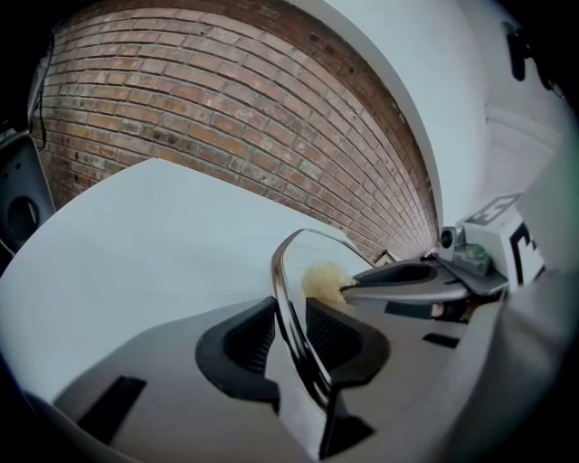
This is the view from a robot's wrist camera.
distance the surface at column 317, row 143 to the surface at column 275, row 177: 8.9 in.
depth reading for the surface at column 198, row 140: 15.0 in.
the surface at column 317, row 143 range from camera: 19.7 in.
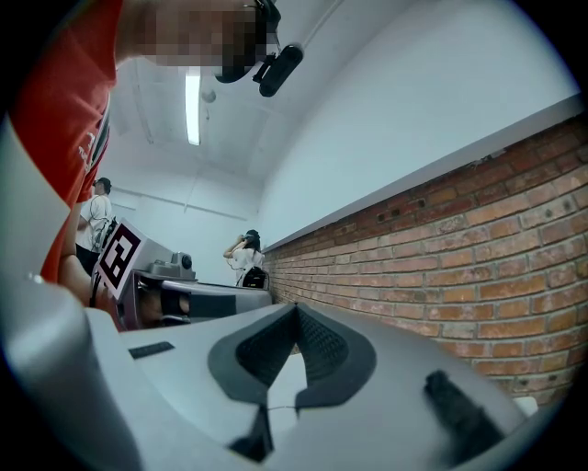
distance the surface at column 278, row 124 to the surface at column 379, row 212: 87.9 in.
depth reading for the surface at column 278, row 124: 75.0 in.
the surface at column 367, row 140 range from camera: 23.6 in.
